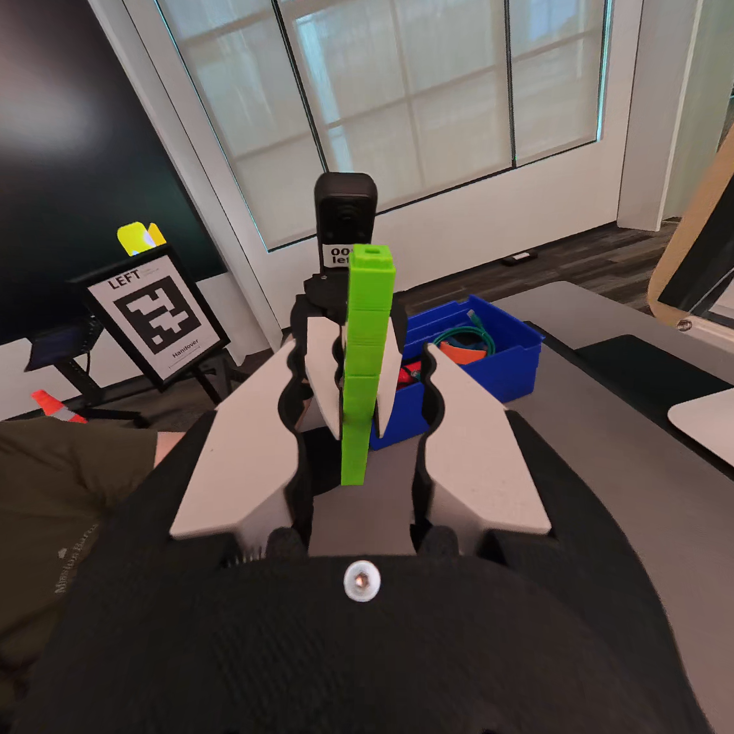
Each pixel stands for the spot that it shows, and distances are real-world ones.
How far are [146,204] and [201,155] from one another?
1.52 meters

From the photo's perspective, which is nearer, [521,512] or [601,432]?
[521,512]

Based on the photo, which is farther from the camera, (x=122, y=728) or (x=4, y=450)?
(x=4, y=450)

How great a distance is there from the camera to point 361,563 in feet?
0.17

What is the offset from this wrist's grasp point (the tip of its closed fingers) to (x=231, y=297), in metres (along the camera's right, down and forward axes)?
(-1.148, -0.574, 2.451)

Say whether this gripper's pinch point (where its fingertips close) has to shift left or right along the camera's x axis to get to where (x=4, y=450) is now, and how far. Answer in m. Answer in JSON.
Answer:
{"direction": "left", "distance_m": 0.387}

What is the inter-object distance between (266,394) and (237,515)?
4.1cm

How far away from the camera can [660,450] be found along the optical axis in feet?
1.15

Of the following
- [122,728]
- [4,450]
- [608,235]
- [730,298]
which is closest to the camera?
[122,728]

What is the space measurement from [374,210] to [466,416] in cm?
18.6

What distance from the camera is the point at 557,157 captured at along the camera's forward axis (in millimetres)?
2592

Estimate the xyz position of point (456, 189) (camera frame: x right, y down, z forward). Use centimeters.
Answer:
(76.7, -152.2, 263.4)

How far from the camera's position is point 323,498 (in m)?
0.43

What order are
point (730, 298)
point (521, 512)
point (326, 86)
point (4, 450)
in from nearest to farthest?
point (521, 512) < point (730, 298) < point (4, 450) < point (326, 86)

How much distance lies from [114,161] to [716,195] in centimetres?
160.7

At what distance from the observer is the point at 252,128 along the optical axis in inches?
91.84

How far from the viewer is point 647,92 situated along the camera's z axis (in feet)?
7.55

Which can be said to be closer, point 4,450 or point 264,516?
point 264,516

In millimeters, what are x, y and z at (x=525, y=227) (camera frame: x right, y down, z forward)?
(1462, -1290, 2842)

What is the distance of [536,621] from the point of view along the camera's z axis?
46 millimetres

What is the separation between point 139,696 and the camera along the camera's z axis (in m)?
0.04

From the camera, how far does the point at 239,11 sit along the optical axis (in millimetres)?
2028

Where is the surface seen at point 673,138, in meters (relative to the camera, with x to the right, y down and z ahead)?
(2.226, -1.660, 2.234)

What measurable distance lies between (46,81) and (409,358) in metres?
1.49

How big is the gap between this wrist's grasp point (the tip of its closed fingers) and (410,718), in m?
0.13

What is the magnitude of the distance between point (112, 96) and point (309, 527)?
4.918 ft

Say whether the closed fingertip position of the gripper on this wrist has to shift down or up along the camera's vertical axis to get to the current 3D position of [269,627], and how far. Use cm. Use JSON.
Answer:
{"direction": "down", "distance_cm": 5.1}
